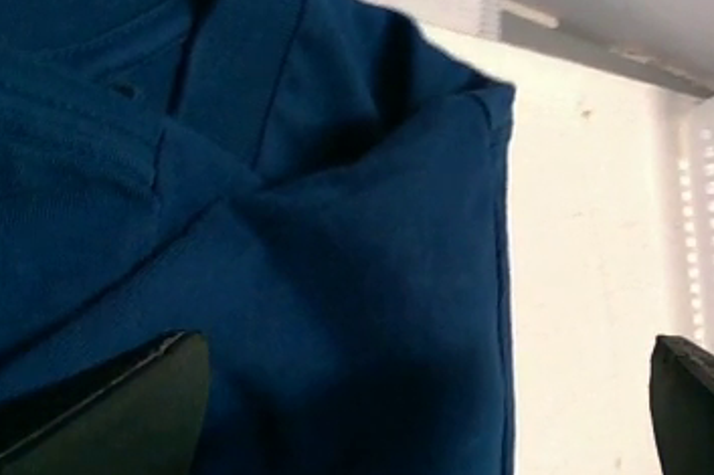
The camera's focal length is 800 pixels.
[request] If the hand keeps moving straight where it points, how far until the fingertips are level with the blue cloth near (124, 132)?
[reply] Looks like 0.8 in.
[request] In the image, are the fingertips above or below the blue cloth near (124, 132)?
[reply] In the image, the fingertips are below the blue cloth near (124, 132).
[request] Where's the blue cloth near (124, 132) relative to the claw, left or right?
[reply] My answer: left.
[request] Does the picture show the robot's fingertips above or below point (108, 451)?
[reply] In the picture, the robot's fingertips are above point (108, 451).
